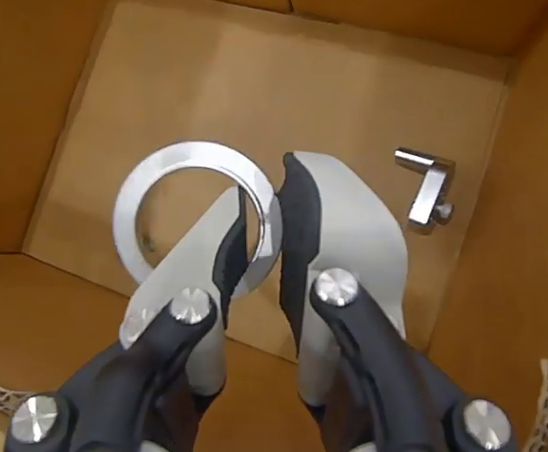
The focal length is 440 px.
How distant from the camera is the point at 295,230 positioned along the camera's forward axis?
0.116m

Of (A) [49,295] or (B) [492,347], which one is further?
(A) [49,295]

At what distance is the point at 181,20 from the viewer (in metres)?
0.297

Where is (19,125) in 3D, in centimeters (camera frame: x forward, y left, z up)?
(27.4, 16.7, 6.5)

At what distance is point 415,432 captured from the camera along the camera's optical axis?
6.7cm

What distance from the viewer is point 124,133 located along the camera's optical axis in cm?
30.3

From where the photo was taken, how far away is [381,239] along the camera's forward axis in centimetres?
9.3

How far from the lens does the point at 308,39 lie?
280 mm

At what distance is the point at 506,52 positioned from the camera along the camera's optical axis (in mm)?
248

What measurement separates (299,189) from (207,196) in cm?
18.1

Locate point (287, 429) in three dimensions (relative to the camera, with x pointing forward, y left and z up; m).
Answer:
(0.192, -0.005, -0.088)

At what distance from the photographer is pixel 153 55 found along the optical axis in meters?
0.301

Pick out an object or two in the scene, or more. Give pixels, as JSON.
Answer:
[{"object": "silver metal ring", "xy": [126, 215]}]

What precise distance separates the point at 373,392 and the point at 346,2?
0.242 metres

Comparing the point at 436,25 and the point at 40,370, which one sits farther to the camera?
the point at 436,25

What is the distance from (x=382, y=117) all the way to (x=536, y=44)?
9.4cm

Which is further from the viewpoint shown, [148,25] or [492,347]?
[148,25]
